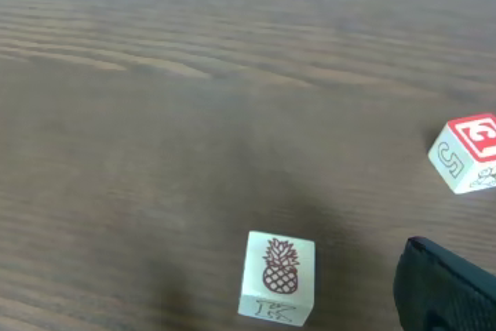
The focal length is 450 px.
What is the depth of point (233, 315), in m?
0.211
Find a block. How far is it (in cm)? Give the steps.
Pixel: (276, 299)
Opposite edges: (273, 321), (285, 237)
Apparent size = sqrt((285 - 273)^2 + (321 - 237)^2) = 85 px
True size: about 3.8 cm
Distance from the camera = focal length * true size / apparent size = 450 * 3.8 / 85 = 20.1 cm
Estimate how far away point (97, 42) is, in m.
0.352
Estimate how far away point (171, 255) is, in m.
0.232
